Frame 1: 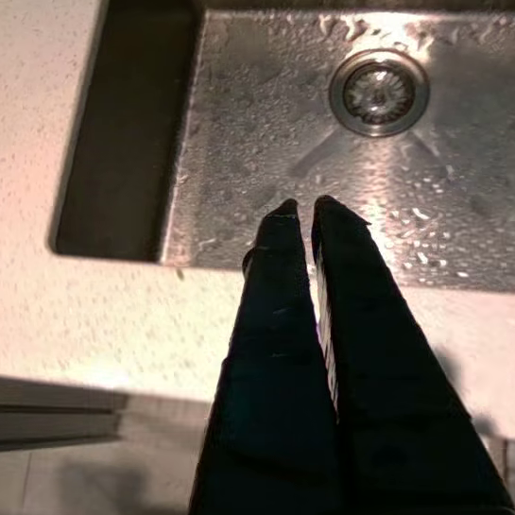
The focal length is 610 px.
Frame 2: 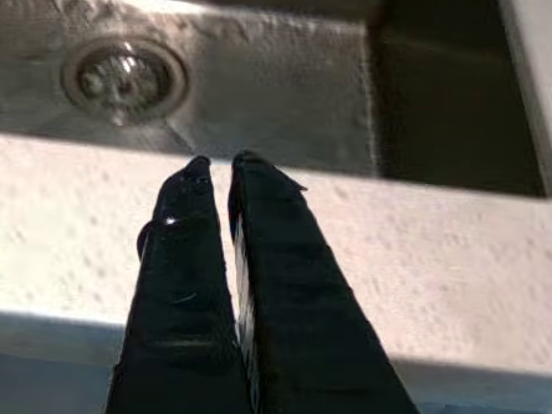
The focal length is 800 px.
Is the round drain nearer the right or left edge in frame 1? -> right
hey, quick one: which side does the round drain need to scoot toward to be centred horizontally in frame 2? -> right
